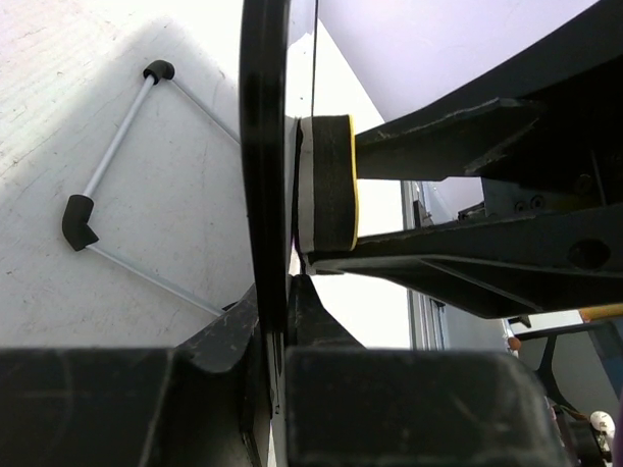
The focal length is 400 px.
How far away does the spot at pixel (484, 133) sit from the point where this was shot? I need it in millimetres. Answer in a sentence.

Seen from the camera, the spot at pixel (484, 133) lies at a depth of 130 millimeters.

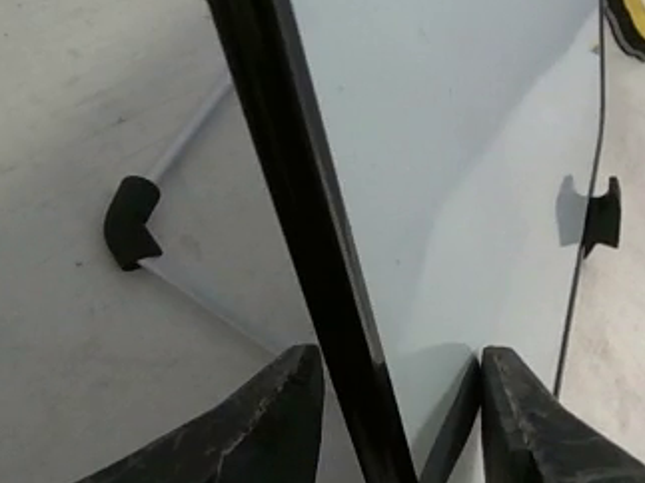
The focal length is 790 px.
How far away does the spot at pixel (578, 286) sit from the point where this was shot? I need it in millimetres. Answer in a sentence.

Seen from the camera, the spot at pixel (578, 286) lies at a depth of 338 millimeters.

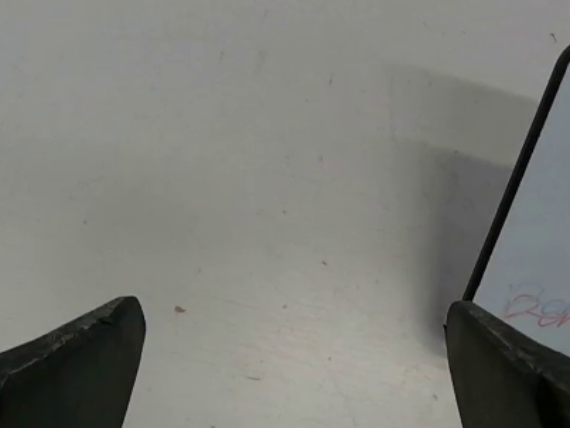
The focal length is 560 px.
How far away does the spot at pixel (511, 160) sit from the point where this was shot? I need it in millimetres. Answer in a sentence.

Seen from the camera, the spot at pixel (511, 160) lies at a depth of 447 millimeters.

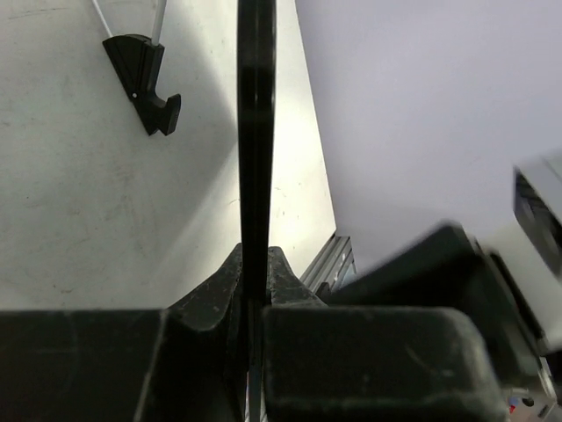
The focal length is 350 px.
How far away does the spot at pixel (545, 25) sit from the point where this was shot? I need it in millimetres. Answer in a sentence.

Seen from the camera, the spot at pixel (545, 25) lies at a depth of 538 millimeters.

